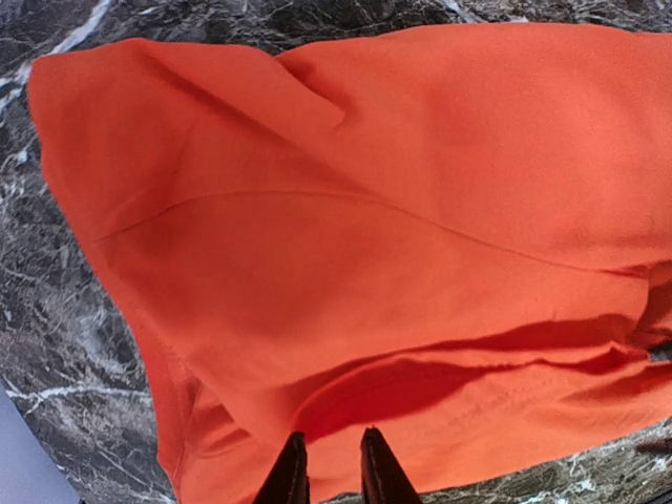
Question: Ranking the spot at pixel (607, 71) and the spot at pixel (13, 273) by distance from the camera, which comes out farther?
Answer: The spot at pixel (13, 273).

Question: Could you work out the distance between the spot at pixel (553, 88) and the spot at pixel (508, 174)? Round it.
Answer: 3 centimetres.

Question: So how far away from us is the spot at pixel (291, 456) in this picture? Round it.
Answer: 7 centimetres.

